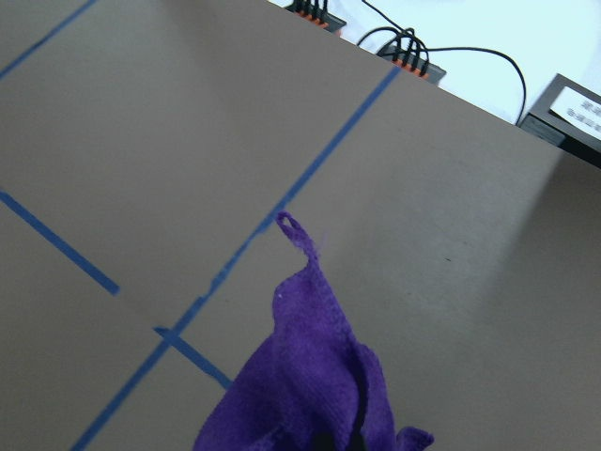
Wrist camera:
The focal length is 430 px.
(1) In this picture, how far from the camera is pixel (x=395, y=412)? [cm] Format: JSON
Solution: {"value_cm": 37.0}
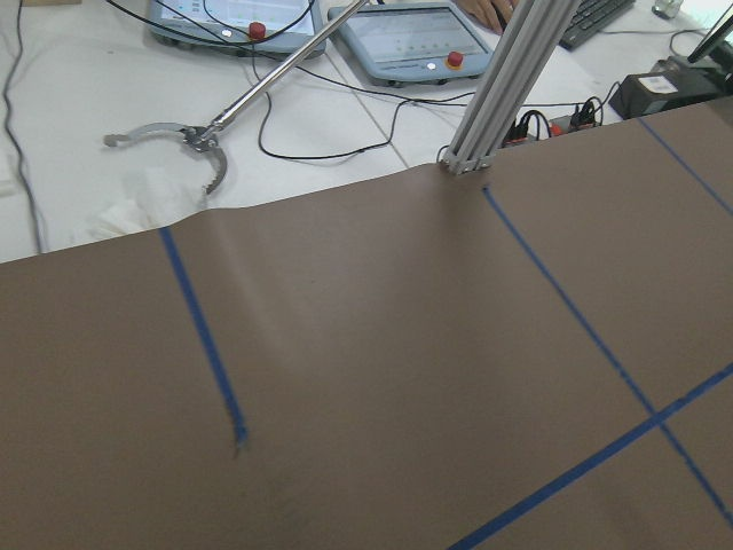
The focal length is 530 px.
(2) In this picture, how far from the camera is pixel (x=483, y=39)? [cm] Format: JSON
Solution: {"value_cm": 109.5}
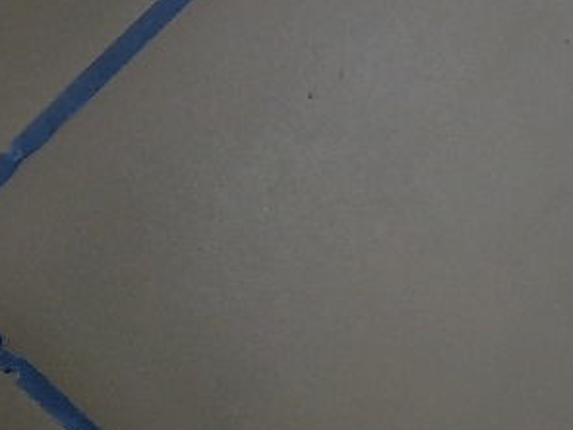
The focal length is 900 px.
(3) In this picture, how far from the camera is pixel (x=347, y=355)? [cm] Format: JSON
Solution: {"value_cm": 43.7}
